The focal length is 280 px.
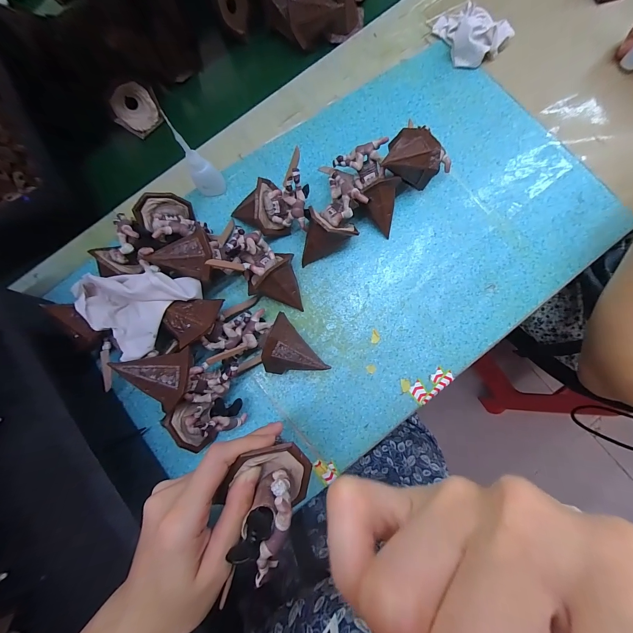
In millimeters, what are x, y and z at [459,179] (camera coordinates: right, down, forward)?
(184, -176, 362)

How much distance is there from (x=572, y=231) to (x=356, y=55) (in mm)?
370

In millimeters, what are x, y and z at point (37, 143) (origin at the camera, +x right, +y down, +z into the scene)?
(-346, -213, 349)

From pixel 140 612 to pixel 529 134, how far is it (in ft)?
1.950

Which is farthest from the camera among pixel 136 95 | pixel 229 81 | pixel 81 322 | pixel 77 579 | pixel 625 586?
pixel 229 81

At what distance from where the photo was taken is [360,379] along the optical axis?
1.097 ft

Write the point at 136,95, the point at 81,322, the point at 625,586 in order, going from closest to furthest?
the point at 625,586 → the point at 81,322 → the point at 136,95

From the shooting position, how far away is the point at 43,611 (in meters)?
0.299

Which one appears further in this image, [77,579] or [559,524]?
[77,579]

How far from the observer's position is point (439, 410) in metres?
1.004

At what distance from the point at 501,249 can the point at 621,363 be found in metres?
0.169

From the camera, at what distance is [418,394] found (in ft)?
1.081

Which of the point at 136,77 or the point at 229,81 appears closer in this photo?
the point at 136,77

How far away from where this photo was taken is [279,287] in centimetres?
31.8

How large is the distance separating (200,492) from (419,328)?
0.898 ft

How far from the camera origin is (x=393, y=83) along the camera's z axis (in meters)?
0.381

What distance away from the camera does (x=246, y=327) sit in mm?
319

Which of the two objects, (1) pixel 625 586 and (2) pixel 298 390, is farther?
(2) pixel 298 390

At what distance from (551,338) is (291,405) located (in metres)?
0.459

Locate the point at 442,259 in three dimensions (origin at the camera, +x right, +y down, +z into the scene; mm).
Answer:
(156, -71, 350)

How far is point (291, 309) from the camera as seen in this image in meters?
0.349

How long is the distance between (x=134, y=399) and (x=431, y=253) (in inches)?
15.92

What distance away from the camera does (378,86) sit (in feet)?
1.249
